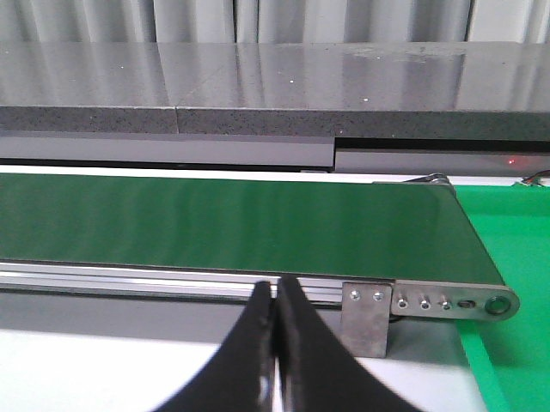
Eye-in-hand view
Question: Move the end effector until it points at the metal bracket at (365, 313) — how far in each direction, sideways and vertical?
Answer: 0.062 m right and 0.108 m down in the tool frame.

Question: What's the along-axis gap between the gripper tips and the metal bracket at (365, 313)?
Answer: The metal bracket at (365, 313) is 0.146 m ahead.

